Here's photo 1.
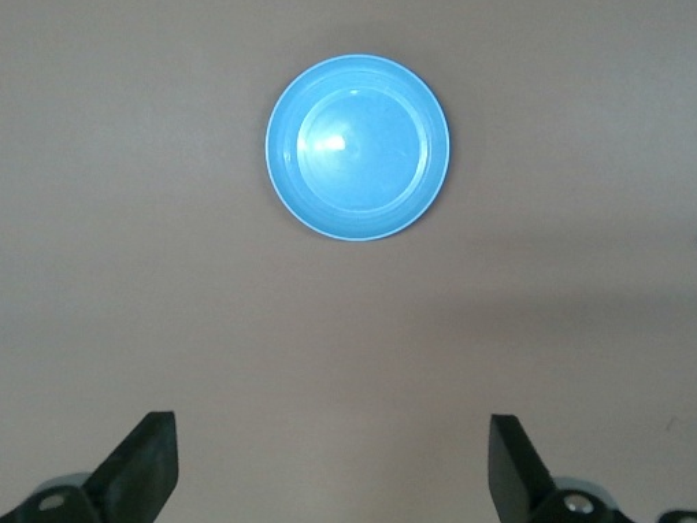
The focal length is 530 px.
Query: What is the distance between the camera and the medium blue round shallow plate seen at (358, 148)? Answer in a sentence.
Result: I'd estimate 588 millimetres.
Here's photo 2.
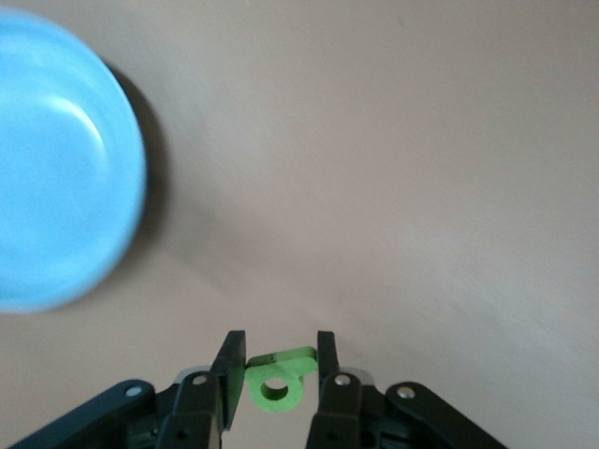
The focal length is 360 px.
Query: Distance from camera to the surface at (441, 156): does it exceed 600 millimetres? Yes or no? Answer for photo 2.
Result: no
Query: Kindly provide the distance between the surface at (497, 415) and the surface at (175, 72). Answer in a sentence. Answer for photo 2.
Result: I'd say 342 millimetres.
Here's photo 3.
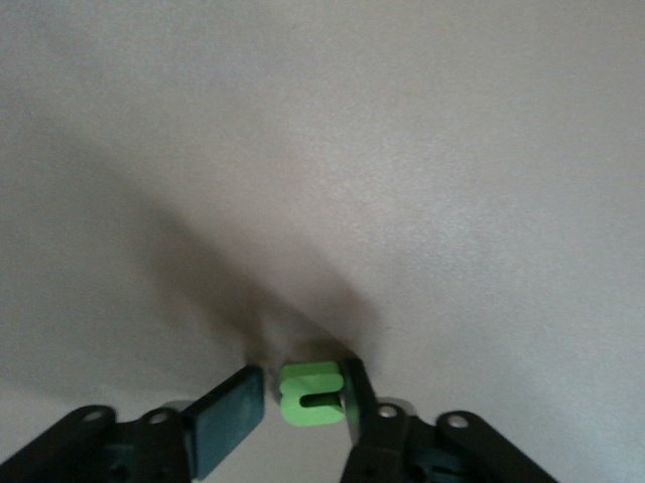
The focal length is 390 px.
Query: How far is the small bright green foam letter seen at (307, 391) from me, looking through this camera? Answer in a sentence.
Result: It's about 142 millimetres away.
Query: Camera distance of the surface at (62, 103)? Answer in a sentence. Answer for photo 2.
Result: That's 258 millimetres.
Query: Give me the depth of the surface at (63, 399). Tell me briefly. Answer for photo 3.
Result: Depth: 137 millimetres.
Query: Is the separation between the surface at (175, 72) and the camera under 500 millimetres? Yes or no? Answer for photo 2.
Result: yes
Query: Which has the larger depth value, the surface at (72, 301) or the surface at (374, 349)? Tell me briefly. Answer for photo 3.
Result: The surface at (374, 349), I'd say.
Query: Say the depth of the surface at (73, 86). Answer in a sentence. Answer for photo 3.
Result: That's 110 millimetres.
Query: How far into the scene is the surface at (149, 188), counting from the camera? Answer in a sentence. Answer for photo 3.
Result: The camera is 122 millimetres from the surface at (149, 188).
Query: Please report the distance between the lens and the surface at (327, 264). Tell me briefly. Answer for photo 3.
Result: 138 millimetres or so.
